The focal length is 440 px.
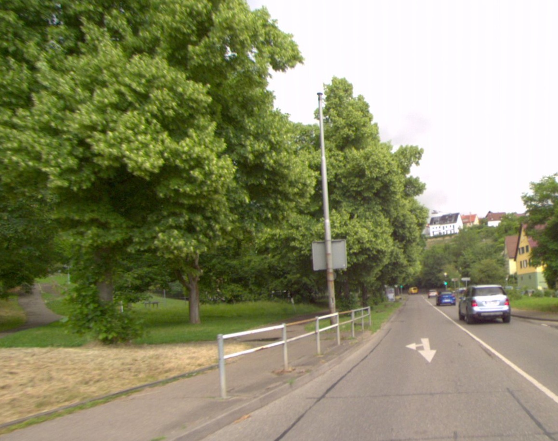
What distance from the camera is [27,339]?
2493cm

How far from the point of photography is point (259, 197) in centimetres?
1227

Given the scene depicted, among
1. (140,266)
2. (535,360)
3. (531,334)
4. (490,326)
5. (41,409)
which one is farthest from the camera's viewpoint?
(140,266)

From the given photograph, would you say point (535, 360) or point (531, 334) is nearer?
point (535, 360)

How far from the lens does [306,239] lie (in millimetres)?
25341

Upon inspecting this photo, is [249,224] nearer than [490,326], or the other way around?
[249,224]

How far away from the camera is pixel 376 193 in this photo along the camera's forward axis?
25323 millimetres

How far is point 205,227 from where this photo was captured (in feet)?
34.5

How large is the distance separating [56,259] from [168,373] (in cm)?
2443

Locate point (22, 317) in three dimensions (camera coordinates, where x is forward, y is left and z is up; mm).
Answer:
(46368, 21033, -8968)

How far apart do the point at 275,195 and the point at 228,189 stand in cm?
200

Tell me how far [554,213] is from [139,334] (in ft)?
54.4

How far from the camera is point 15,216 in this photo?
28373 millimetres

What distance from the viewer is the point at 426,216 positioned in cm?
3614

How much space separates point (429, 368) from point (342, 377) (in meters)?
1.88

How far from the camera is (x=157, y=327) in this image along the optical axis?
3092cm

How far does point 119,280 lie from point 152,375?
5.79 meters

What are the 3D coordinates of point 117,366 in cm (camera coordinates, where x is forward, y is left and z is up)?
(1017, 314, -306)

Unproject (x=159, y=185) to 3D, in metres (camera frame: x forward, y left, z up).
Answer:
(11.36, 2.41, 0.68)

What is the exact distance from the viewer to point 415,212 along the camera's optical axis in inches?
1450

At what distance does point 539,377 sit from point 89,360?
9.29 m

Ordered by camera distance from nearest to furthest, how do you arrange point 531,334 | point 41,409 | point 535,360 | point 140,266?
point 41,409
point 535,360
point 531,334
point 140,266

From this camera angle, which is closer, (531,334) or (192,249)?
(192,249)
